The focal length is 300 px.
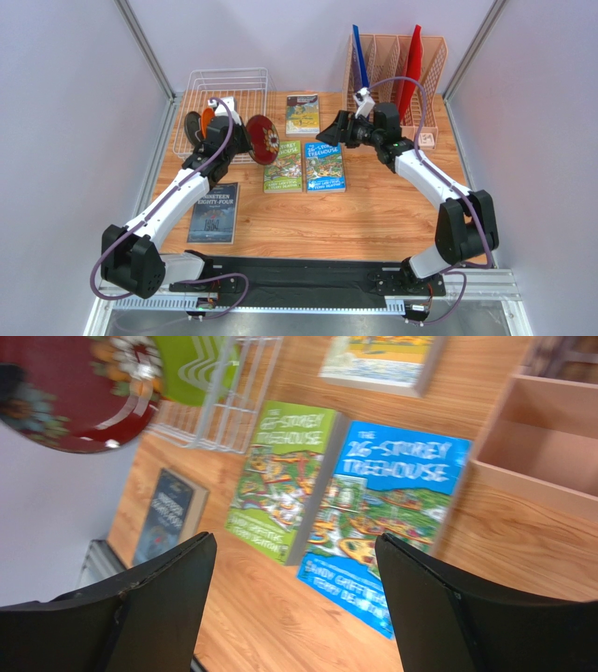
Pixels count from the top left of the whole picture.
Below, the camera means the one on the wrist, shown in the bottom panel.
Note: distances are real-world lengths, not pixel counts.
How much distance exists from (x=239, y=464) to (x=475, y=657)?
0.444 metres

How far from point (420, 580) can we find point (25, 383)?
1.209 feet

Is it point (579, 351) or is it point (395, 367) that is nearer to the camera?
point (579, 351)

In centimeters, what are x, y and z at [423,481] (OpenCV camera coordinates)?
(12.3, -2.1, 28.7)

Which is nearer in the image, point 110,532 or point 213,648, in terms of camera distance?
point 213,648

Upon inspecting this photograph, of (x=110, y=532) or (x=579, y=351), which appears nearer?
(x=579, y=351)

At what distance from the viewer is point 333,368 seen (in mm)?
367

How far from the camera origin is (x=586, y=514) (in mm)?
216

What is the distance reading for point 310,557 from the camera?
0.353m

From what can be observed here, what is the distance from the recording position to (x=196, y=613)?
0.401 feet

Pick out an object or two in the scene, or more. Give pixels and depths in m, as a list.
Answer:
- red plate (70,395): 0.297 m

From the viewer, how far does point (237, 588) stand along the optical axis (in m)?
0.449

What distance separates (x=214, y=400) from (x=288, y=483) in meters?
0.133

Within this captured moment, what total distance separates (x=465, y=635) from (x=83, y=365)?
369mm

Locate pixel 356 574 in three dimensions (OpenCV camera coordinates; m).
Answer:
(0.064, 0.074, 0.314)

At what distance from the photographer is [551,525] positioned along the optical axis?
24.6cm

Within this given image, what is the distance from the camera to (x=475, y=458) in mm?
208

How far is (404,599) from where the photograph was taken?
110 millimetres
